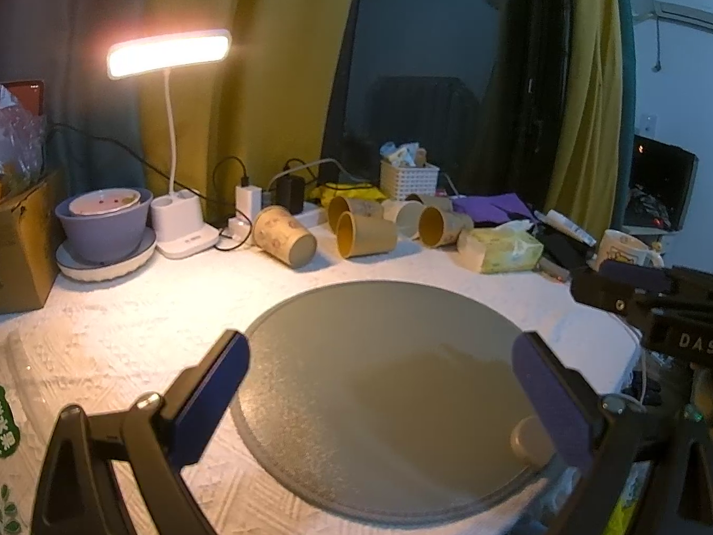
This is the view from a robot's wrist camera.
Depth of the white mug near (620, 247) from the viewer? approximately 18.1 in
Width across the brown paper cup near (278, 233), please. approximately 2.4 in
